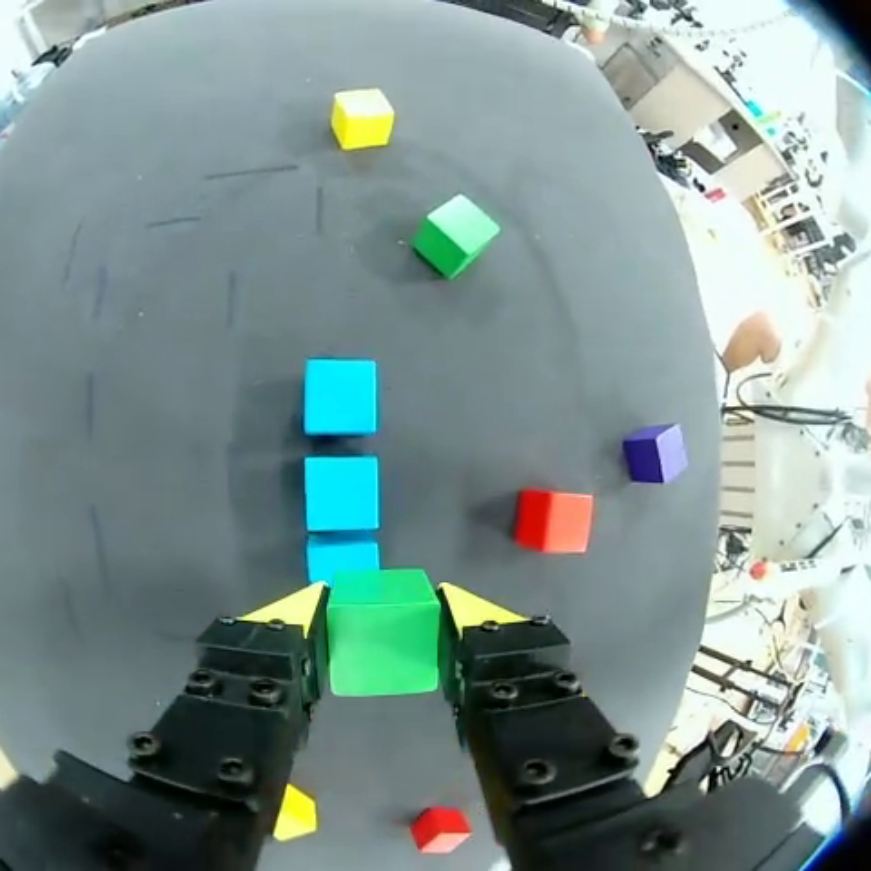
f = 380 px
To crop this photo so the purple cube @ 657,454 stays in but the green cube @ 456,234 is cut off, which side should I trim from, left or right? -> left
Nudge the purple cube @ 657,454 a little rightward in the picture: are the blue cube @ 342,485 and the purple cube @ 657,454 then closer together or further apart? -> further apart
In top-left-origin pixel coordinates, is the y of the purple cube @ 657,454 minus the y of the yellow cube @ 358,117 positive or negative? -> positive
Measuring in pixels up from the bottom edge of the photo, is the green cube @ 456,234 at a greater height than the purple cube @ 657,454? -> yes
